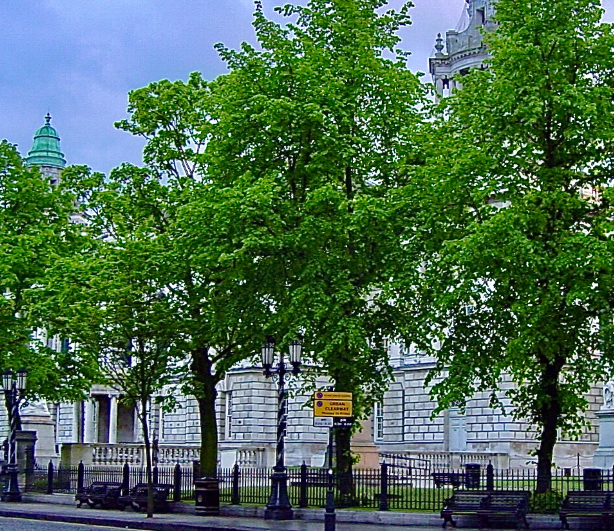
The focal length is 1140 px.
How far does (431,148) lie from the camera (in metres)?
28.2

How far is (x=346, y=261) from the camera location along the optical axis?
28.9 m

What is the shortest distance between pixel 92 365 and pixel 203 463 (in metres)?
7.78

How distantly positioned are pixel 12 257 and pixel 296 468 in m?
13.5

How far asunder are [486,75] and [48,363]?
20.5 metres

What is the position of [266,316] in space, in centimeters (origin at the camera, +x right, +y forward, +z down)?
(-105, 2939, 132)

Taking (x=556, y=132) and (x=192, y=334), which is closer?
(x=556, y=132)

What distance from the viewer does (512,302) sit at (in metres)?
26.1

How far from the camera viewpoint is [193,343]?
32.9 m

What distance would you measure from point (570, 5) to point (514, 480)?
1156 centimetres

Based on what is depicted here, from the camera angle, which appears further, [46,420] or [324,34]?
[46,420]

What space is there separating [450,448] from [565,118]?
28.1 metres

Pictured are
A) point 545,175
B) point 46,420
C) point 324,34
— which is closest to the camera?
point 545,175

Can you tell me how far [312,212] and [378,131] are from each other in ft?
10.3

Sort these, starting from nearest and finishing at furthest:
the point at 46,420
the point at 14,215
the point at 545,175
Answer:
1. the point at 545,175
2. the point at 14,215
3. the point at 46,420

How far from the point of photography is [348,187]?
3052 cm

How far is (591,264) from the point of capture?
957 inches

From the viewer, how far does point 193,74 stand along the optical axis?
3716 cm

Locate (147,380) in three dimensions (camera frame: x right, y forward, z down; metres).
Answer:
(-4.42, 31.79, 3.19)

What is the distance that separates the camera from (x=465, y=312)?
2794 cm

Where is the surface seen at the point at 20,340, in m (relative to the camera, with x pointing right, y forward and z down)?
(-10.29, 41.25, 2.69)

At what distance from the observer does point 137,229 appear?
3302 cm

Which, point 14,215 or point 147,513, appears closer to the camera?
point 147,513
